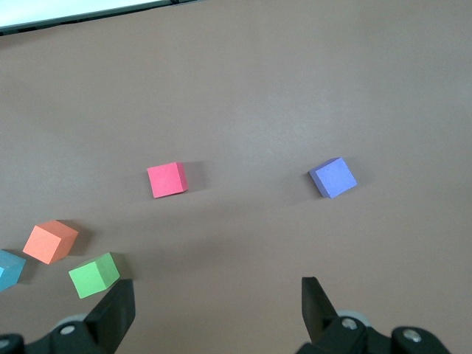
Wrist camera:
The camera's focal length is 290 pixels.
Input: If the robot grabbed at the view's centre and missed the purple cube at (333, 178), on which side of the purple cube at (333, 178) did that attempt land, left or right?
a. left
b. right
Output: a
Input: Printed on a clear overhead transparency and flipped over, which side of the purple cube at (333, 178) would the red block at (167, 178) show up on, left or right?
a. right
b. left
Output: a
